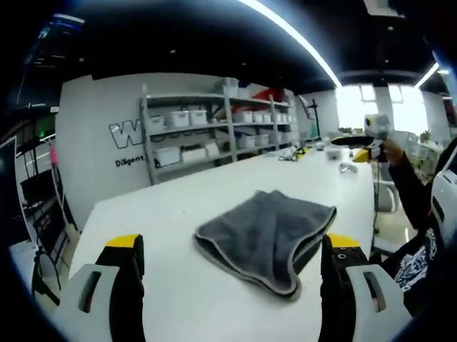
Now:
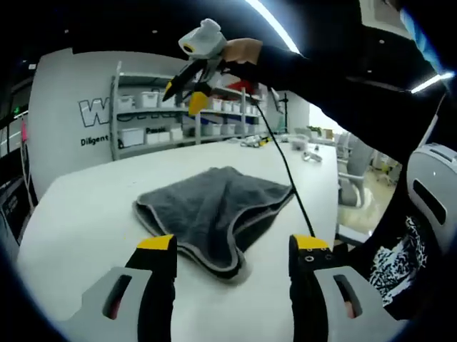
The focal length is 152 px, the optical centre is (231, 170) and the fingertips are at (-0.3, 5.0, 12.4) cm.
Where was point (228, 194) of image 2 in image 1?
[279, 222]
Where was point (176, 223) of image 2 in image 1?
[239, 254]
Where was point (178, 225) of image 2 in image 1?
[242, 256]
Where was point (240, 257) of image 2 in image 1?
[298, 281]
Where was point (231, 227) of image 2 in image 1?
[291, 259]
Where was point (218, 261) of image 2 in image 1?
[281, 286]
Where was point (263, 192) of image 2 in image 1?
[310, 217]
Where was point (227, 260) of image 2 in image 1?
[288, 284]
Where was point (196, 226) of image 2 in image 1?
[258, 256]
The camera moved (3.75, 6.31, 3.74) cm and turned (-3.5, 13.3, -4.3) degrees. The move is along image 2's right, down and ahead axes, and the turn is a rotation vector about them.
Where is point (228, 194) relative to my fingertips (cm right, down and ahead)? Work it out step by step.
In image 1: (279, 222)
Lens distortion: too large to triangulate
Estimated depth ≈ 36.5 cm
Right of the camera = (x - centre x) * depth / focal length = (228 - 231) * 36.5 / 152 = -0.7 cm
Down from the camera = (y - centre y) * depth / focal length = (194 - 170) * 36.5 / 152 = 5.8 cm
Offset = (right, down, depth) - fingertips = (-0.7, 5.8, 36.5) - (-0.3, 5.0, 12.4) = (-0.4, 0.8, 24.1) cm
If I closed now, would that point be between the fingertips? no
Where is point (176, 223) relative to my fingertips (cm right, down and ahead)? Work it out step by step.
In image 1: (239, 254)
Lens distortion: too large to triangulate
Estimated depth ≈ 25.2 cm
Right of the camera ≈ -10.0 cm
Down from the camera ≈ 9.6 cm
Offset = (right, down, depth) - fingertips = (-10.0, 9.6, 25.2) - (-0.3, 5.0, 12.4) = (-9.7, 4.6, 12.8) cm
If I closed now, would that point be between the fingertips? no
